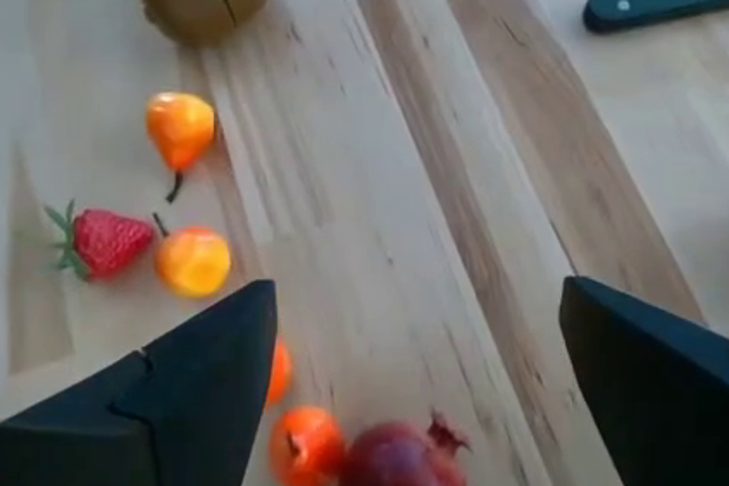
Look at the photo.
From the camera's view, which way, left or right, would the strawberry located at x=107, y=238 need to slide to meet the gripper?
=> right
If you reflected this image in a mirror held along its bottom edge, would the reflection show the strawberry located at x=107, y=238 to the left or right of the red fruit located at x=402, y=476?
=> left
